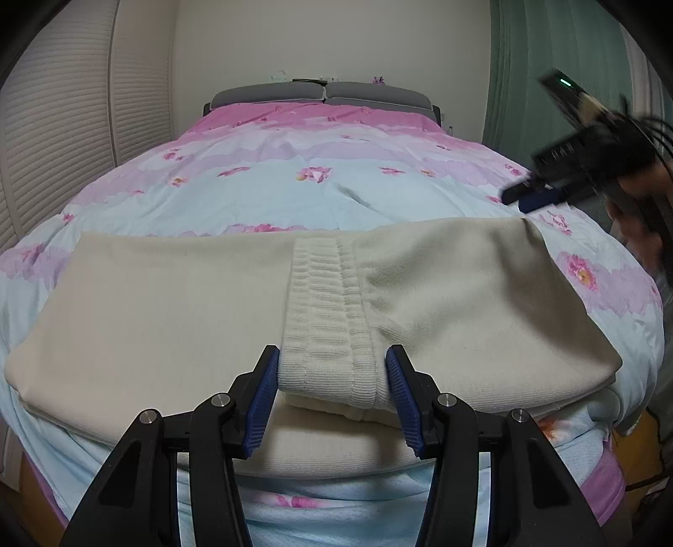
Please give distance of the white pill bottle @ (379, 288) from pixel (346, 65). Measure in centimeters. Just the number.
Not in the image.
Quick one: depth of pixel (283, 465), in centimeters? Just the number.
10.6
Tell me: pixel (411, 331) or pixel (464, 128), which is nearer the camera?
pixel (411, 331)
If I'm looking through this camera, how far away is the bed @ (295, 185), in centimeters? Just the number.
39.4
